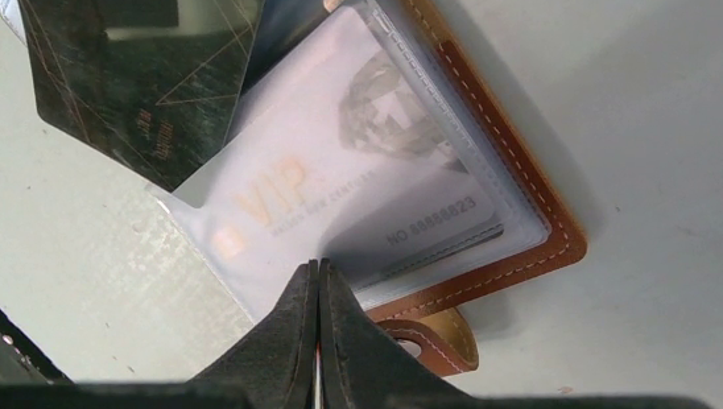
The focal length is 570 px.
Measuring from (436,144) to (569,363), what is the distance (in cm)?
7.4

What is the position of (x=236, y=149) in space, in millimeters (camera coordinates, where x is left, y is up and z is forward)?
(31, 14, 140)

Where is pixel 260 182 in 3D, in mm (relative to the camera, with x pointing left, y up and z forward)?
(26, 5, 143)

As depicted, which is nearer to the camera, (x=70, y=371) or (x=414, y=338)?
(x=414, y=338)

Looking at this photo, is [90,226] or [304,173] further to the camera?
[90,226]

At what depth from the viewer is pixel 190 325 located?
0.694ft

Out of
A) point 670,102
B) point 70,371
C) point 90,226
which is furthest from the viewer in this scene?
point 70,371

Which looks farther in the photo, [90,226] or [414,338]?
[90,226]

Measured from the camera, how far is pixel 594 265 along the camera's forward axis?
5.33 inches

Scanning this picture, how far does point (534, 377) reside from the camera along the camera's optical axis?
0.520ft

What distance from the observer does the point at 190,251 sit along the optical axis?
0.191 metres

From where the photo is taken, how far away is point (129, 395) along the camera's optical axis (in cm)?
3.2

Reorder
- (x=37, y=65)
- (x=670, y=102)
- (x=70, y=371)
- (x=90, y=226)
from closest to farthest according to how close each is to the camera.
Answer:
(x=670, y=102), (x=37, y=65), (x=90, y=226), (x=70, y=371)

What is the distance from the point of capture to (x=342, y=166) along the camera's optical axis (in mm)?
131

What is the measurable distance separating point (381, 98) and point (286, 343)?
5.5 cm

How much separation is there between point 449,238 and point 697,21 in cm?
6.2

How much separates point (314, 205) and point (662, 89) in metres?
0.077

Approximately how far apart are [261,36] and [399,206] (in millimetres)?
49

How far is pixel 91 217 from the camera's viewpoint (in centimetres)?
20.4

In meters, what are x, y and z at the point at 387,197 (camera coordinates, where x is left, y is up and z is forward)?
(-0.006, 0.002, 0.130)

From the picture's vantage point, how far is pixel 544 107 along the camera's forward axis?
122 millimetres

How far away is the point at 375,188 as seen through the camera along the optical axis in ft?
0.427

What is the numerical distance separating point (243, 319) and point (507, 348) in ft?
0.297
